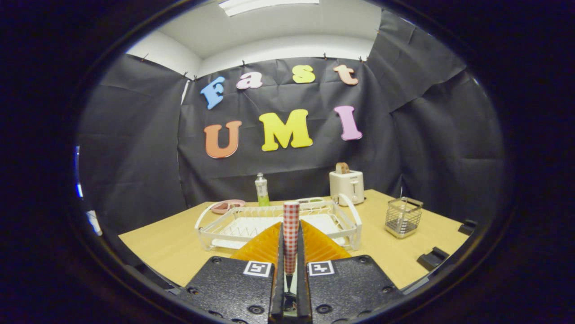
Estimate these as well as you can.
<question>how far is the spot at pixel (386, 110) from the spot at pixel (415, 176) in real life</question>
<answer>0.651 m.</answer>
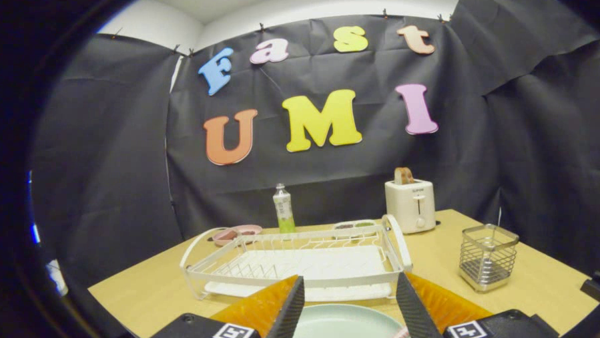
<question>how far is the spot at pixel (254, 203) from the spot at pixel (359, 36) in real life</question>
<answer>1.204 m.</answer>
